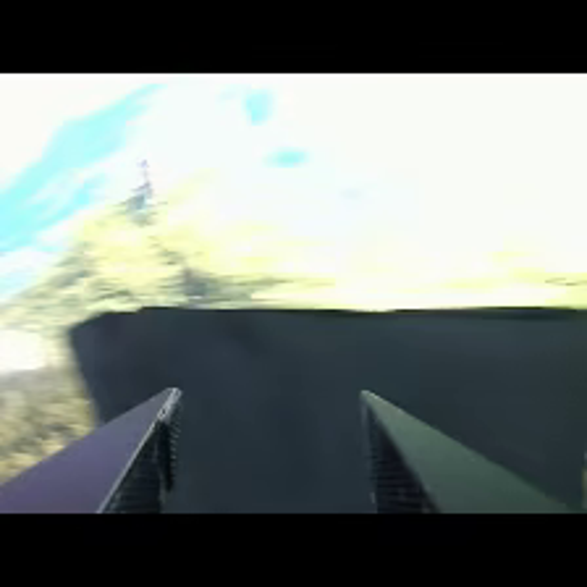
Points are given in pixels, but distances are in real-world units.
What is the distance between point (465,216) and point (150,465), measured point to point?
roughly 23.9 cm
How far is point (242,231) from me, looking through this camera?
roughly 39.8 cm
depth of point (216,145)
roughly 39.3 cm
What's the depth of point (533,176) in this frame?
roughly 29.5 cm
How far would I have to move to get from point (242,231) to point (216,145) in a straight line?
roughly 5.9 cm
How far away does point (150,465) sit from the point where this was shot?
roughly 14.4 cm
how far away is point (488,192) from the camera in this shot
roughly 30.8 cm
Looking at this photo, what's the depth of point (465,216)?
roughly 31.8 cm
